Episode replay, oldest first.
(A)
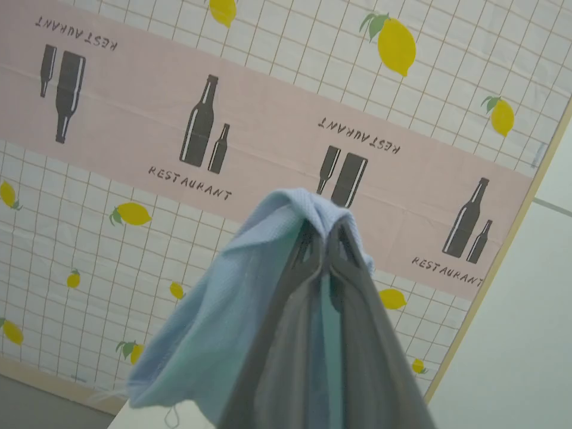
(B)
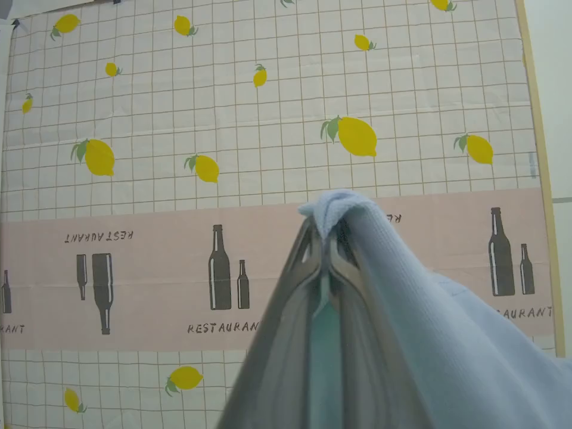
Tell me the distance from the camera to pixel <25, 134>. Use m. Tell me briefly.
The range from the camera to pixel <25, 134> is 0.734 m.
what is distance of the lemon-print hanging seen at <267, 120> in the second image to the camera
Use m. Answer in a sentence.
The range from the camera to the lemon-print hanging seen at <267, 120> in the second image is 0.644 m.
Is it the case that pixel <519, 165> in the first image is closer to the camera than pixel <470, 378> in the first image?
Yes
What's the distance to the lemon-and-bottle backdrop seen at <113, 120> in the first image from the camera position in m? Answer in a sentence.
The depth at the lemon-and-bottle backdrop seen at <113, 120> in the first image is 0.601 m.
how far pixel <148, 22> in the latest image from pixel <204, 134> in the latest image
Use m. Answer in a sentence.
In the real scene, pixel <148, 22> in the latest image and pixel <204, 134> in the latest image are separated by 0.322 m, point to point.
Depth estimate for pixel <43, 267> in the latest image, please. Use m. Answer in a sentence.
The estimated depth of pixel <43, 267> in the latest image from the camera is 0.708 m.
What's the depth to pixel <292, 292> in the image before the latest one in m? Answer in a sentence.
By my estimate, pixel <292, 292> in the image before the latest one is 0.074 m from the camera.
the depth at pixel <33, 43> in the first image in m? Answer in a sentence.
Measured from the camera, pixel <33, 43> in the first image is 0.575 m away.
